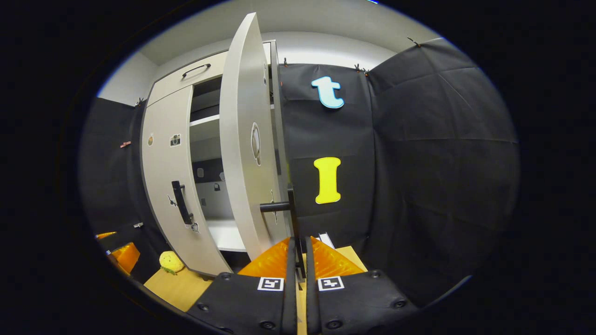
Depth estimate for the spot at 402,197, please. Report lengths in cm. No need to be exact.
roughly 45 centimetres

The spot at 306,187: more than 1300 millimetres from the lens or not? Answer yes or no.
no

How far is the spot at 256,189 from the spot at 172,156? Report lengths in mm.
roughly 243 millimetres

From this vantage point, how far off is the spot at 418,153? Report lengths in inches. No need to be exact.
roughly 14 inches

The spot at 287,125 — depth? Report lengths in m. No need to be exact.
roughly 0.54 metres

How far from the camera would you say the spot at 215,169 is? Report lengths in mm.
roughly 410 millimetres

